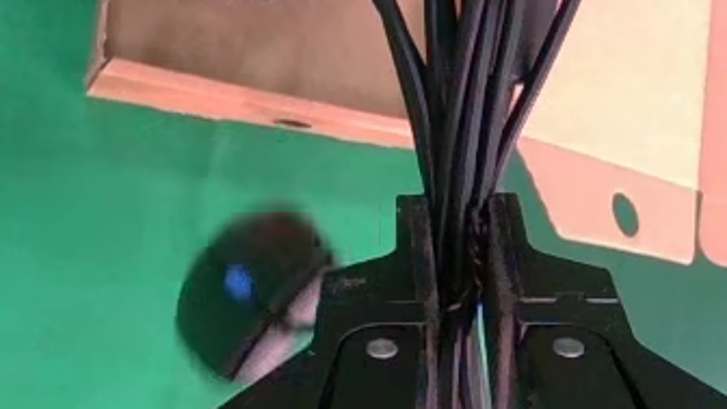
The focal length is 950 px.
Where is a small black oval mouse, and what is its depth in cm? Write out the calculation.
Position in the image: (254, 275)
Endpoints: (203, 364), (306, 217)
Apparent size = √((306 - 203)² + (364 - 217)²) = 179 px
Actual size ≈ 8.2 cm
Depth = focal length × actual size / apparent size = 950 × 8.2 / 179 = 43.5 cm
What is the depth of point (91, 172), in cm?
40.3
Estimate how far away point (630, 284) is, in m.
0.516
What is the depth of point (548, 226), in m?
0.495
